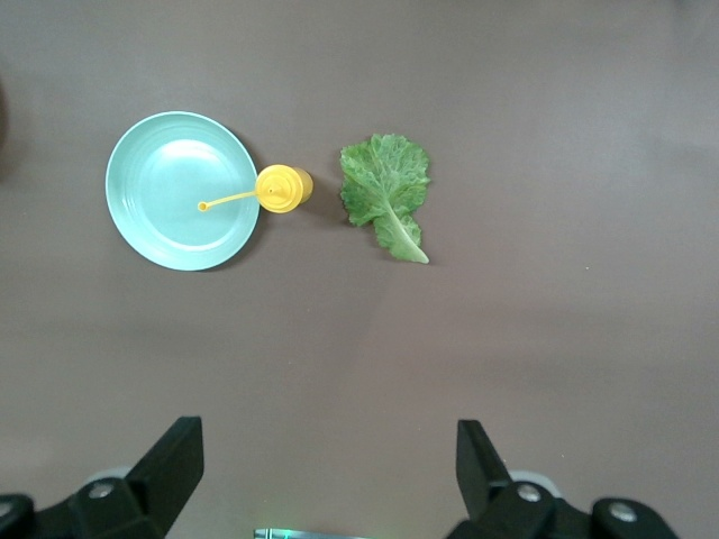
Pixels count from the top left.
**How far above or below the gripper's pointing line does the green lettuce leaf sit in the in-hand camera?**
12.6cm up

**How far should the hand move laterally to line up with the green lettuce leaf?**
4.4cm to the right

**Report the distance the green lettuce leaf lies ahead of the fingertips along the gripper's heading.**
39.7cm

